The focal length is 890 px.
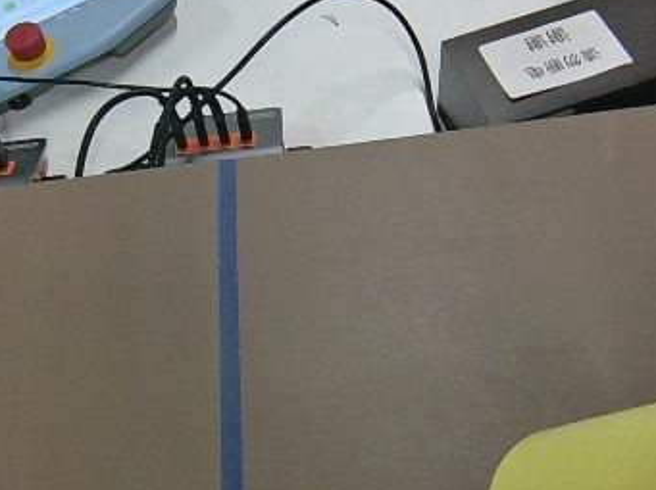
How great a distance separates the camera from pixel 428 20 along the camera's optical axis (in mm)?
697

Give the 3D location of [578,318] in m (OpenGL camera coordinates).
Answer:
(0.119, -0.035, -0.439)

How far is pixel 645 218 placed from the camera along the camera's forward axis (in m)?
0.466

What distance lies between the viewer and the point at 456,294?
449 millimetres

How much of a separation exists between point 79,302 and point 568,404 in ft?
0.814

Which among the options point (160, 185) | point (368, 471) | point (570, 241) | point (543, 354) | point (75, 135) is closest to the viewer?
point (368, 471)

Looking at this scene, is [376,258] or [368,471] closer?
[368,471]

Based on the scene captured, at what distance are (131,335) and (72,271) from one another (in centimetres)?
5.5

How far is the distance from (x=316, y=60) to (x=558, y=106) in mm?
204

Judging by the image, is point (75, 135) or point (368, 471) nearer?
point (368, 471)

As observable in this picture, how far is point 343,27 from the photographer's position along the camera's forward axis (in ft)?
2.293

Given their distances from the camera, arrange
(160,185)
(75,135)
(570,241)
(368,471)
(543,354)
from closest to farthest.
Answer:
1. (368,471)
2. (543,354)
3. (570,241)
4. (160,185)
5. (75,135)

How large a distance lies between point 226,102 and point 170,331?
0.261m

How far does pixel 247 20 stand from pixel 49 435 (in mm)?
405

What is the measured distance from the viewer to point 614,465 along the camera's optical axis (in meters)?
0.258

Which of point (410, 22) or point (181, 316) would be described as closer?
point (181, 316)

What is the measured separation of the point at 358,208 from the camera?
0.481 meters

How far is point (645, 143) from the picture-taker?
0.491 meters

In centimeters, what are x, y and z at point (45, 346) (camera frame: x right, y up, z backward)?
(-14.6, -5.3, -44.8)

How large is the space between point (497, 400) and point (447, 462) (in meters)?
0.038

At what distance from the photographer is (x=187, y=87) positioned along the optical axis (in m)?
0.570

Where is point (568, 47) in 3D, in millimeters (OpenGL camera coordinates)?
(149, 123, -579)

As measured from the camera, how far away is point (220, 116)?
591 millimetres
